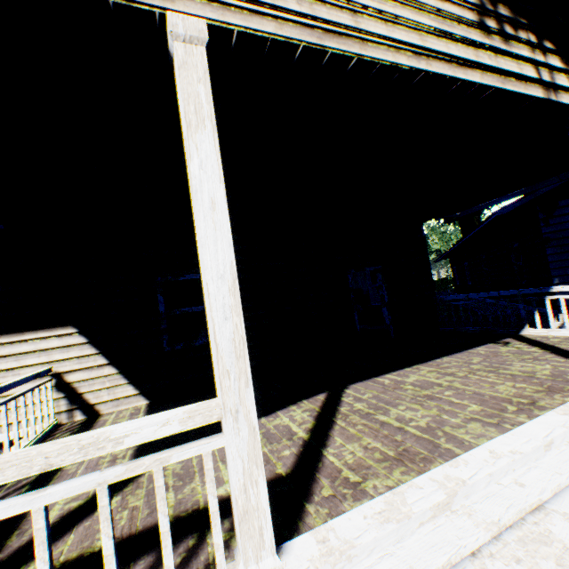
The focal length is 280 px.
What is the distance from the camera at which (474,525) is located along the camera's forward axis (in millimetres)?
1846

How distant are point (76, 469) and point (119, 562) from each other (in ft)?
6.54

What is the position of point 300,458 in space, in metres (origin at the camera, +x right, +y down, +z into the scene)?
(0.16, 1.79, 2.93)

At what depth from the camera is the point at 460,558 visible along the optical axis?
72.8 inches

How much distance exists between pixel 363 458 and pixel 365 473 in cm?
24

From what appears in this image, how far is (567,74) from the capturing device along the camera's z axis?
3635 millimetres

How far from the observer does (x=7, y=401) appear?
3.84 meters

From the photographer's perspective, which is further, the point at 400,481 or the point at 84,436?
the point at 400,481

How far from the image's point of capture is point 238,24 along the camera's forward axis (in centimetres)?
196

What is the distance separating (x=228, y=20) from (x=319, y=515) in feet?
11.8

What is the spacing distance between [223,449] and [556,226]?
11.5 meters

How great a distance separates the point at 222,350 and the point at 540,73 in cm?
479

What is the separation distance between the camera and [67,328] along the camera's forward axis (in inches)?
217

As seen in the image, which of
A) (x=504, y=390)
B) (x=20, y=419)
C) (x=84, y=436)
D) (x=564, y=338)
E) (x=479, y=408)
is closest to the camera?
(x=84, y=436)

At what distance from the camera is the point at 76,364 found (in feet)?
18.0

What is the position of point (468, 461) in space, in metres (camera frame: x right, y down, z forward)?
(1.52, 1.46, 2.34)

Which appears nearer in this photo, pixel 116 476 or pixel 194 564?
pixel 116 476

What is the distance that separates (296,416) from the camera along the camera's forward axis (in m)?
4.00

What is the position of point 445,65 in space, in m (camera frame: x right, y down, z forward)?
(1.56, -2.12, 2.75)

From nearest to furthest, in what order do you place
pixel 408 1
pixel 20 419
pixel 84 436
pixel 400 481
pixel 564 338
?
pixel 84 436
pixel 400 481
pixel 408 1
pixel 20 419
pixel 564 338

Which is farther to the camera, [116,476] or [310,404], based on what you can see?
[310,404]

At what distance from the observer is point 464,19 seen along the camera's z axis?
9.68 ft

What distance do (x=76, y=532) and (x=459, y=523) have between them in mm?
2928
